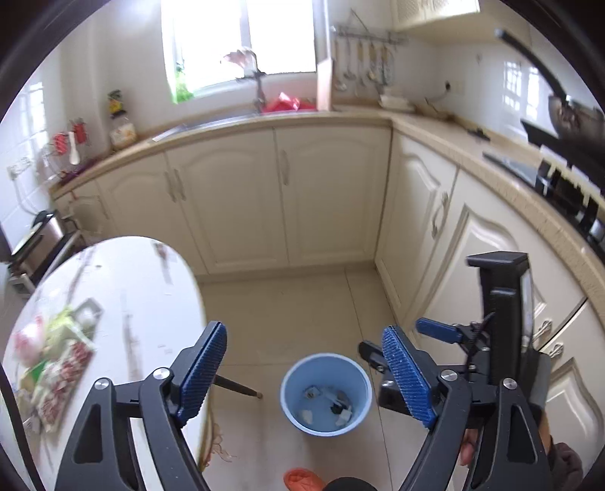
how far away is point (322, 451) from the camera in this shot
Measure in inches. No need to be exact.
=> 26 in.
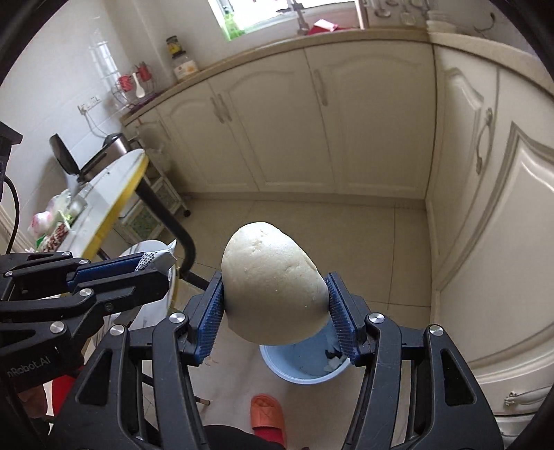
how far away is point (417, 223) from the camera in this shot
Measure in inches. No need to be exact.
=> 32 in.
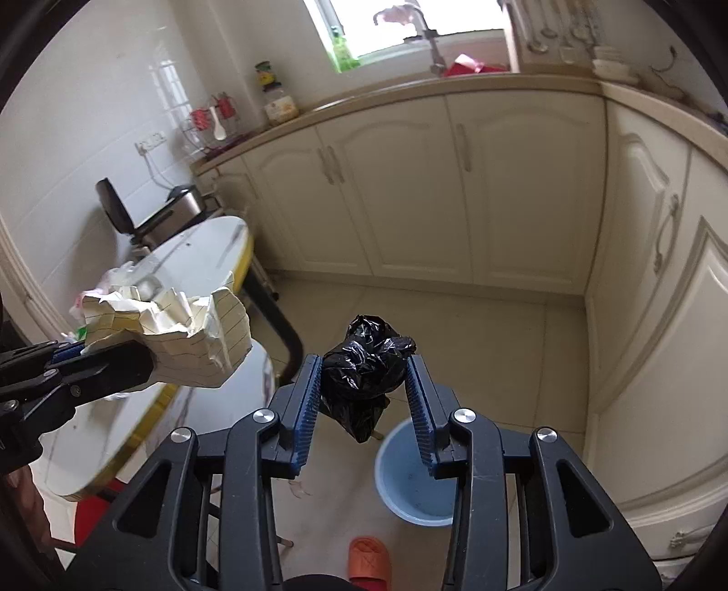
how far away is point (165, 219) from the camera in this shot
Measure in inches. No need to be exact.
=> 35 in.
